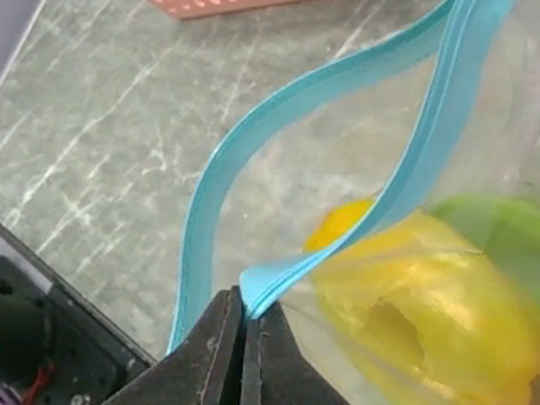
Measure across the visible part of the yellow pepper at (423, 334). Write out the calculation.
Actual size ≈ 4.9 cm
Endpoints: (375, 385), (491, 265)
Apparent size = sqrt((491 - 375)^2 + (385 - 265)^2) = 167 px
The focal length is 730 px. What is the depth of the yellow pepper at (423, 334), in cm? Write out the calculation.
Depth = focal length * actual size / apparent size = 730 * 4.9 / 167 = 21.4 cm
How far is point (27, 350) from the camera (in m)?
0.531
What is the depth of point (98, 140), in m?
0.608
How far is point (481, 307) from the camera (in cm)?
21.1
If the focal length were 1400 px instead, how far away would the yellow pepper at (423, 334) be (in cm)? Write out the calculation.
Depth = focal length * actual size / apparent size = 1400 * 4.9 / 167 = 41.1 cm
